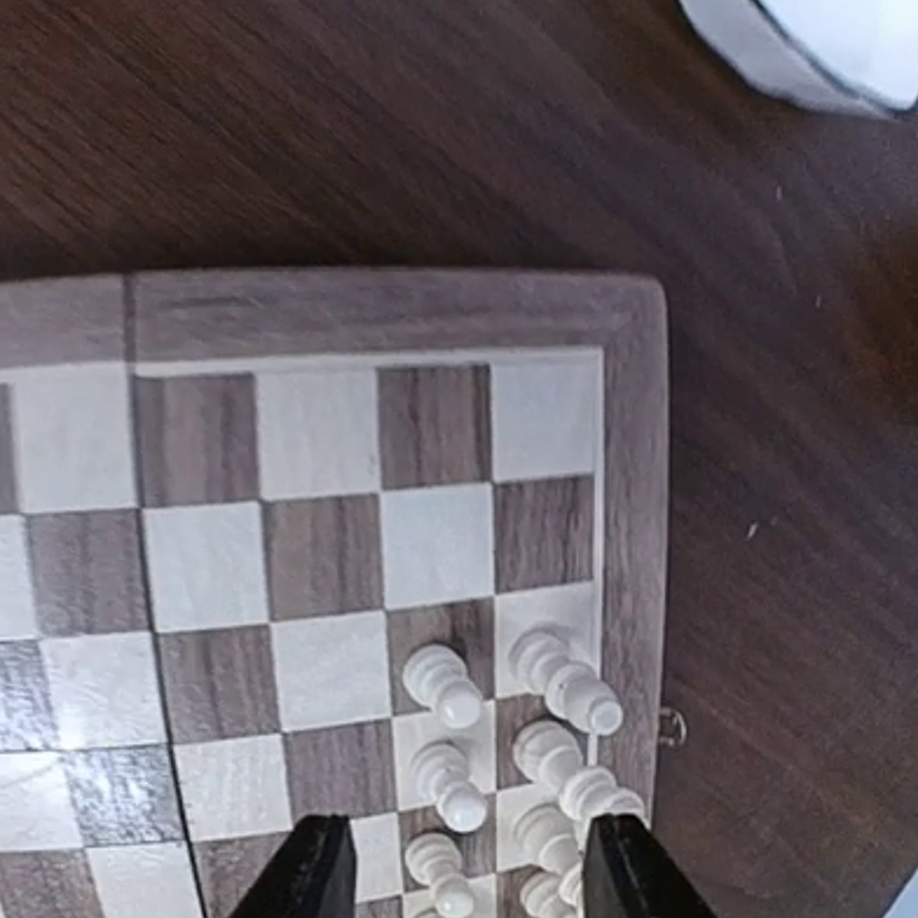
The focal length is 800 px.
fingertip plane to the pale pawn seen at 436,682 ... 9.2 centimetres
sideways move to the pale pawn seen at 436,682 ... left: 0.7 centimetres
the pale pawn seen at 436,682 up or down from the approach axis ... down
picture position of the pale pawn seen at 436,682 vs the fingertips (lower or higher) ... higher
